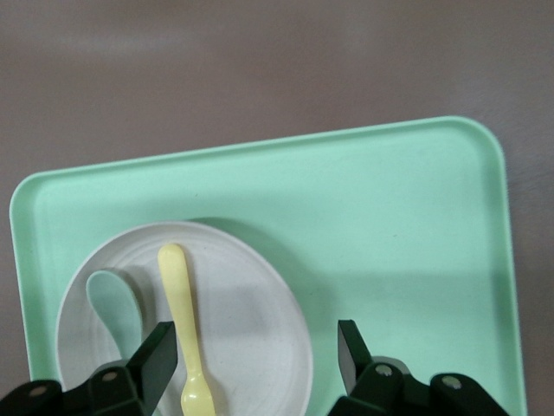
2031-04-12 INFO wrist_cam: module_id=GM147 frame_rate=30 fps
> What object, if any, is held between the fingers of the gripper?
Nothing
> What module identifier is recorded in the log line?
GM147
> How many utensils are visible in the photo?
Two
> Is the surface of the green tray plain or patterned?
Plain
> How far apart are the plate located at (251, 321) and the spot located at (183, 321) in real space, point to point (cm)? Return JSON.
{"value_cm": 5.1}
